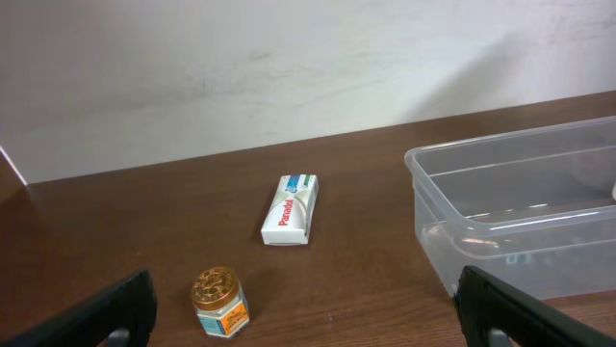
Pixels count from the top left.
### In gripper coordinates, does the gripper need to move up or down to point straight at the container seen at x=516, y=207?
In the tool frame, the vertical direction toward the container seen at x=516, y=207 is down.

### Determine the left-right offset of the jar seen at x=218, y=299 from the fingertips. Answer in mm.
Roughly 71 mm to the left.

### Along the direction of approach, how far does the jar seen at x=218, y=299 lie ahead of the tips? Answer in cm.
Close to 10.8 cm.

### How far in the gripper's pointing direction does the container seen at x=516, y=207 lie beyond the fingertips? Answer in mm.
228 mm ahead.

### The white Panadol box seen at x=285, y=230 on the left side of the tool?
Yes

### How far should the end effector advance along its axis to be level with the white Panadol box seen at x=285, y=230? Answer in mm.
The white Panadol box seen at x=285, y=230 is 216 mm ahead.

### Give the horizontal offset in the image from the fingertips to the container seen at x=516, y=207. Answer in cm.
Roughly 23.5 cm to the right.

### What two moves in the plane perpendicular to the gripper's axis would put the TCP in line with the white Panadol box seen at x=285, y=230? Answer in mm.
To line the gripper up with the white Panadol box seen at x=285, y=230 in its own frame, it should move 26 mm to the left and 139 mm down.

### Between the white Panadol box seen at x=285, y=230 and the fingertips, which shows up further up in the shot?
The white Panadol box seen at x=285, y=230 is further up in the shot.

